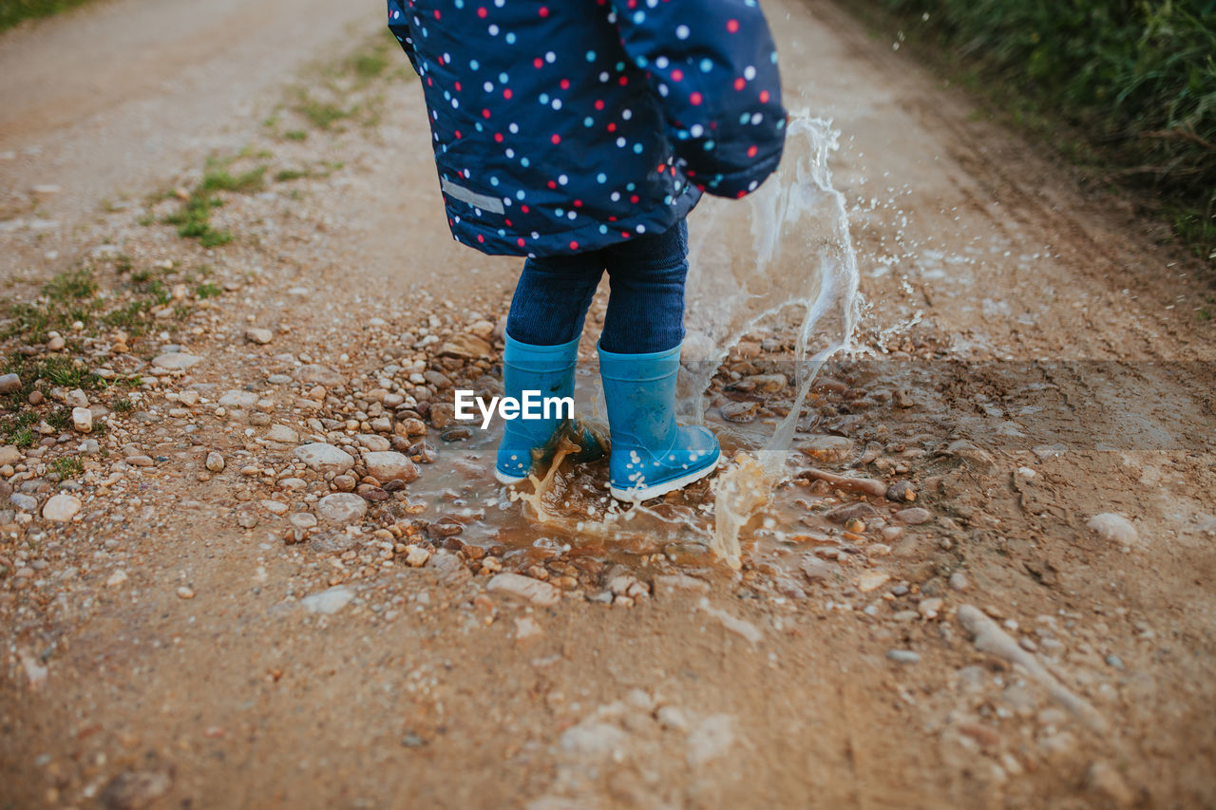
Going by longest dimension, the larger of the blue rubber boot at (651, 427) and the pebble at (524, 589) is the blue rubber boot.
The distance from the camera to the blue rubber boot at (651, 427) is 139 centimetres.
